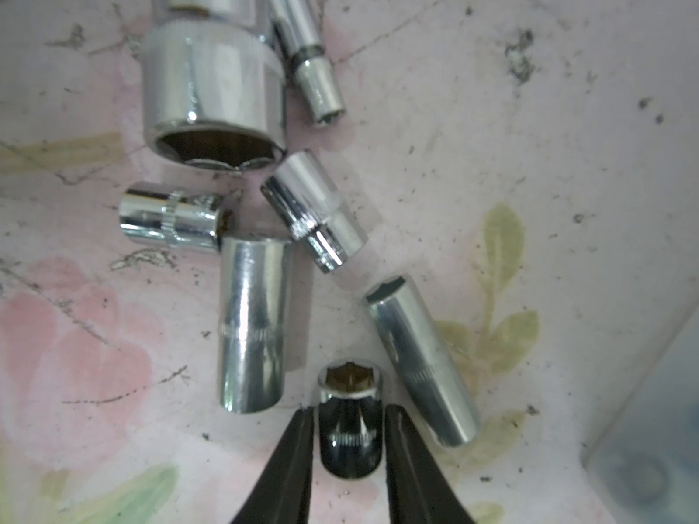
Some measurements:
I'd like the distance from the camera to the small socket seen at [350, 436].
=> Looks like 85 millimeters.
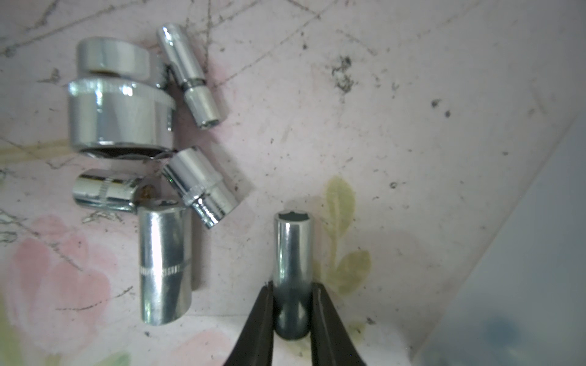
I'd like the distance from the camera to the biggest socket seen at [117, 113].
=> Looks like 64 millimeters.
